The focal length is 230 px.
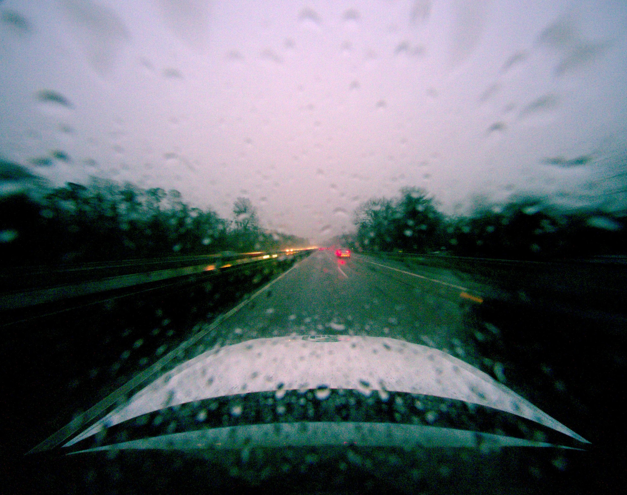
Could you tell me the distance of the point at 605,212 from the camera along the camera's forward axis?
14038 mm

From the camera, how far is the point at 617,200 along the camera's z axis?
12.7 meters

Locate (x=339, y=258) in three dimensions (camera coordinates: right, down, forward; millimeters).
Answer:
(2998, 1597, 31943)

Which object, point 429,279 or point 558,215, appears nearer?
point 429,279

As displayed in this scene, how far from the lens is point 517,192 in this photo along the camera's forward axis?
20270 mm

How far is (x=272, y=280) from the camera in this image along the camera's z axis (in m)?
10.7

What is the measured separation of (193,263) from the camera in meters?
6.88

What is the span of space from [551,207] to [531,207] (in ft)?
4.01

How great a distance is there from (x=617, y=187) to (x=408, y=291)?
1455 centimetres

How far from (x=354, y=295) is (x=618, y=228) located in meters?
17.6

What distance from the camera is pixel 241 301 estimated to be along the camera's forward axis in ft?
21.9

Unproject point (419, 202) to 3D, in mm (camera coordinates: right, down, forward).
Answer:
(24830, -10405, 57344)

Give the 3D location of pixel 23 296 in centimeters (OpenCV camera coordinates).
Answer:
(-378, 64, 301)

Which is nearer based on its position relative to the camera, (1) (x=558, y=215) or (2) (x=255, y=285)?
(2) (x=255, y=285)

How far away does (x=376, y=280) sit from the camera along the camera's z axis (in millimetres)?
10948

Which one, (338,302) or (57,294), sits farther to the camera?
(338,302)

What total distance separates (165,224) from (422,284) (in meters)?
60.0

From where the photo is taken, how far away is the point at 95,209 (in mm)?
50788

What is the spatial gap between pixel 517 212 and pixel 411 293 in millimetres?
19996

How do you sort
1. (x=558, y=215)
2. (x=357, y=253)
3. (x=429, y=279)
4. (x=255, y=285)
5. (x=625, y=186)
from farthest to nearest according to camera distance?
(x=357, y=253) > (x=558, y=215) > (x=625, y=186) > (x=429, y=279) > (x=255, y=285)

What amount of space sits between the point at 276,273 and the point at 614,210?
20.0m

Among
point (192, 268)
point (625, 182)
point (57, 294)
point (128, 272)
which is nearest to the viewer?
point (57, 294)

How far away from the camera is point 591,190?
14.3 m
